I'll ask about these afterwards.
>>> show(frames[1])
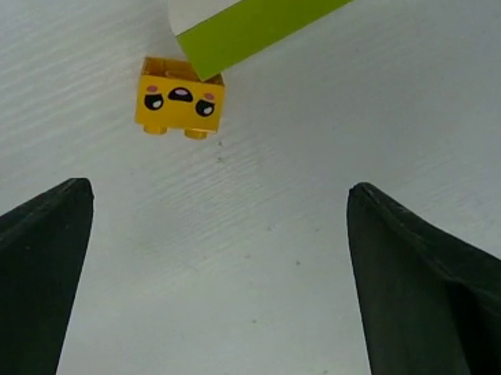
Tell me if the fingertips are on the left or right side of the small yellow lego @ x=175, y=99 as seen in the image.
Right
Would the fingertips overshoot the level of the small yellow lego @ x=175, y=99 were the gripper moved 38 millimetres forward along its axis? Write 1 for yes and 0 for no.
0
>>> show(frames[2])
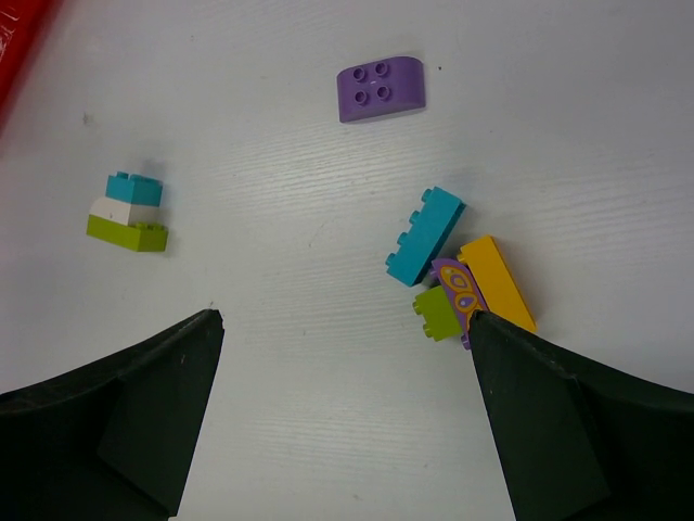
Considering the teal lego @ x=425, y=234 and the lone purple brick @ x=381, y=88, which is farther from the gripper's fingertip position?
The lone purple brick
